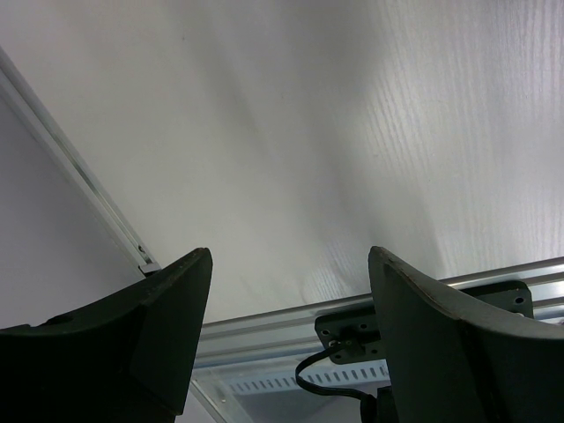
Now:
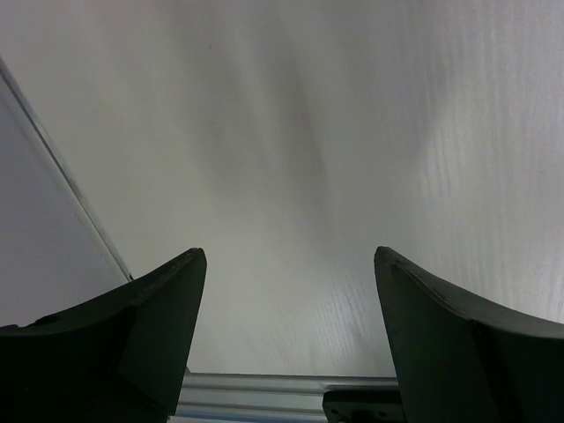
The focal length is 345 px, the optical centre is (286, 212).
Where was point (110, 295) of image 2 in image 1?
on the gripper
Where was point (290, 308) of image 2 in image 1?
[275, 247]
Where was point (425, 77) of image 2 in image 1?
[343, 42]
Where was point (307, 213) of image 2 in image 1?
[275, 162]
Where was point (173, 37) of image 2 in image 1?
[154, 36]
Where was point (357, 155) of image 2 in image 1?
[305, 108]
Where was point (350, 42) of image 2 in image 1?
[286, 23]
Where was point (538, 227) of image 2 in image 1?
[445, 145]
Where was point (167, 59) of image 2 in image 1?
[152, 53]
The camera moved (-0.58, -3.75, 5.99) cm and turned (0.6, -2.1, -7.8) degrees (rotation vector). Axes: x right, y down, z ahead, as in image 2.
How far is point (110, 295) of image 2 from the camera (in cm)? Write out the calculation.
Match in image 1: it moves with the camera, so can't triangulate
Depth ≈ 9.2 cm
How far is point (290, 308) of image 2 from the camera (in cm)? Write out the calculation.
Match in image 1: (275, 247)
Lens distortion: small
Without the rotation = (275, 247) rotated by (-0.6, 2.1, 7.8) degrees = (283, 250)
Disparity in y = 250 - 308 = -58 px
Pixels from centre = 250 - 212 = 38 px
Depth = (focal length · move down - pixels from centre · move ahead) / disparity = (345 · (-3.75) - 38 · 5.99) / (-58) = (-1293.75 - 227.62) / (-58) = -1521.37 / (-58) = 26.2 cm
